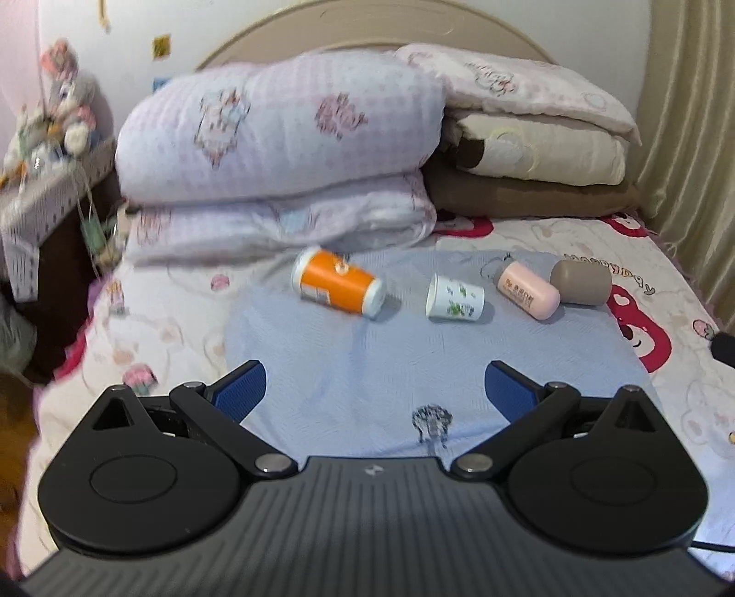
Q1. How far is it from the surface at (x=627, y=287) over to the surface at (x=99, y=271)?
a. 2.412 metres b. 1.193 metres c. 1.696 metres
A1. c

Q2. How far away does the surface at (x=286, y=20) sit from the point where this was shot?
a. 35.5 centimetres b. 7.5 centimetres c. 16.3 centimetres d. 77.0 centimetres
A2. d

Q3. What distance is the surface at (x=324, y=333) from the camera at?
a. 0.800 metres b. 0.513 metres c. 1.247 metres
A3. b

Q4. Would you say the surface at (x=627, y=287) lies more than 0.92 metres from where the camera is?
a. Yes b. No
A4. b

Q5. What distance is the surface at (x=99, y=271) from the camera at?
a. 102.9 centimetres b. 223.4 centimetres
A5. a

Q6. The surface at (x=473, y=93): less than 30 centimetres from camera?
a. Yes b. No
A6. b

